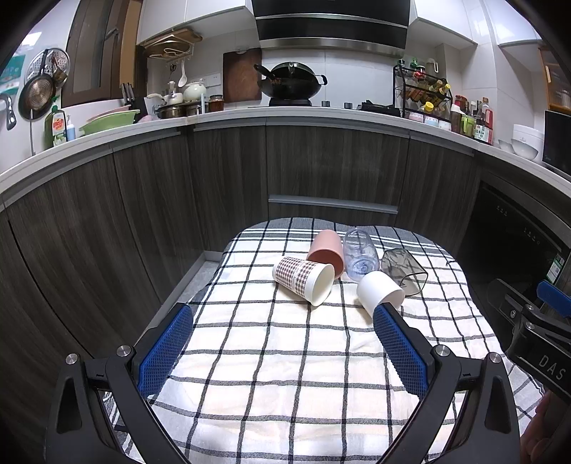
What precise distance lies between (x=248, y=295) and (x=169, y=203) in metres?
0.678

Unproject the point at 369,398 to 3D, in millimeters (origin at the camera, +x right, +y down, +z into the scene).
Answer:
(109, 197, 209)

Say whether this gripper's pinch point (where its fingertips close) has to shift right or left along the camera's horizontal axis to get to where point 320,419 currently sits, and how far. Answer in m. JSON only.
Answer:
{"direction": "right", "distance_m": 0.044}

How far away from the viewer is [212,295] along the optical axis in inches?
14.79

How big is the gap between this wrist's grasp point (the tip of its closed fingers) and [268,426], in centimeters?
18.5

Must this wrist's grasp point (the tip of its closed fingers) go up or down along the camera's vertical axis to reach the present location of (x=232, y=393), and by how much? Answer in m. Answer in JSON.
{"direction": "down", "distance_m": 0.154}

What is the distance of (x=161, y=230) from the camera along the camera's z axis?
31.66 inches

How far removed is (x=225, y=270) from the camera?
1.438 feet

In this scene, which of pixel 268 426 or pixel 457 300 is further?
pixel 457 300

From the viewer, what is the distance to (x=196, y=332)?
0.992ft

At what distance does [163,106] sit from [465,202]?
6.038 feet

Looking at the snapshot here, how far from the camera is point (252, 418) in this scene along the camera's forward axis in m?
0.193

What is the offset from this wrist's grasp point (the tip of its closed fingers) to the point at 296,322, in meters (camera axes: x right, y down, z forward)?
(0.021, 0.092, 0.198)

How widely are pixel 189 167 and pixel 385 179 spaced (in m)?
0.890

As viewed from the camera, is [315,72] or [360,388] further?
[315,72]

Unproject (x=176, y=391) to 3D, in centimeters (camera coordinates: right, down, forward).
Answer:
(-13.8, 19.4, 21.2)

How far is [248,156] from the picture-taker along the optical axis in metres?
0.881

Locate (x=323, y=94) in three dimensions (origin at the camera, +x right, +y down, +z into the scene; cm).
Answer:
(25.1, -92.6, 113.4)

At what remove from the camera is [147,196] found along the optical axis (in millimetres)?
689

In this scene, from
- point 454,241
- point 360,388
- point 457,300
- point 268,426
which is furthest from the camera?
point 454,241

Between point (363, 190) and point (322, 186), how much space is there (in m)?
0.175

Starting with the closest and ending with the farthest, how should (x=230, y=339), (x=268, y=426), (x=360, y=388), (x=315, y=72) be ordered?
(x=268, y=426) → (x=360, y=388) → (x=230, y=339) → (x=315, y=72)

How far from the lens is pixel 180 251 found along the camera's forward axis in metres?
0.961

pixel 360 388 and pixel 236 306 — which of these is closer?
pixel 360 388

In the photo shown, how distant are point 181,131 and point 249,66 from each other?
2.394 ft

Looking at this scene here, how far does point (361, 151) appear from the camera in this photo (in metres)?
0.784

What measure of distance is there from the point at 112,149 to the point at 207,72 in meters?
1.089
